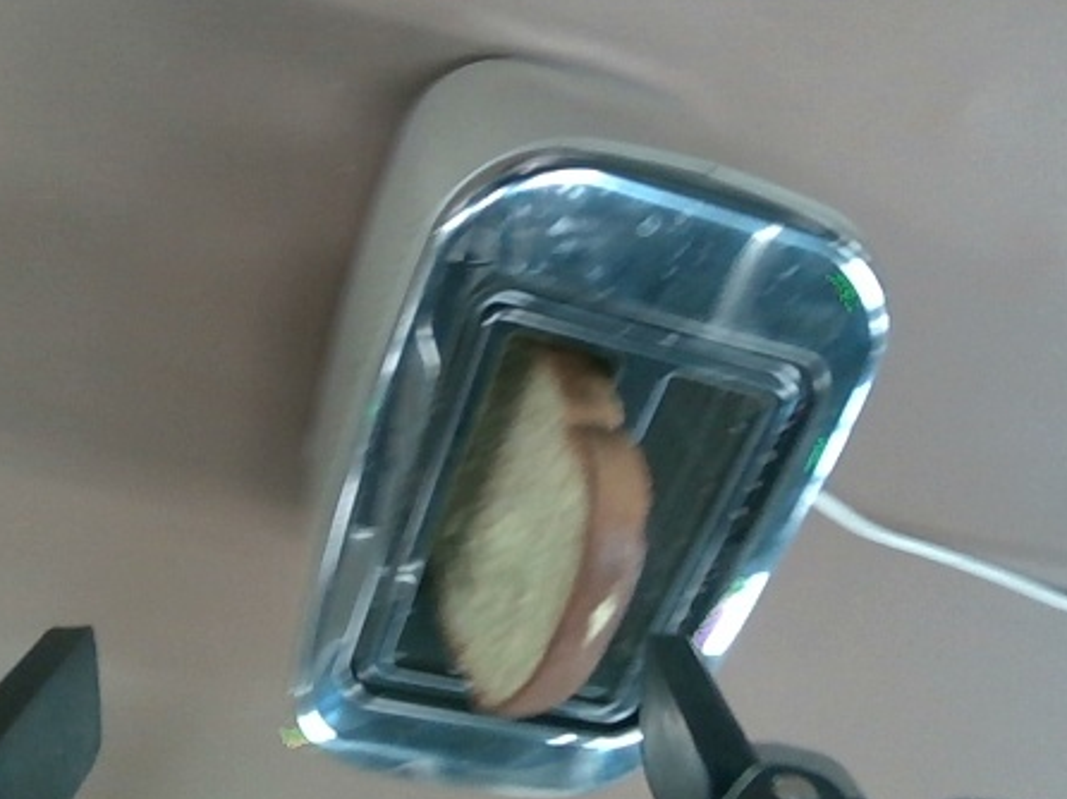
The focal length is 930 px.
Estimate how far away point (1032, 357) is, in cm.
51.2
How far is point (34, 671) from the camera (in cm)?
13.2
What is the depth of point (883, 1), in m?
0.424
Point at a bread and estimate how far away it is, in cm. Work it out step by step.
Location: (539, 546)
Edge pixels: (486, 711), (600, 368)
Span in pixels = sqrt((600 - 486)**2 + (711 - 368)**2) = 361 px
Physical span ~ 11.1 cm
Distance from the camera = focal length * physical span / span in pixels = 930 * 11.1 / 361 = 28.6 cm
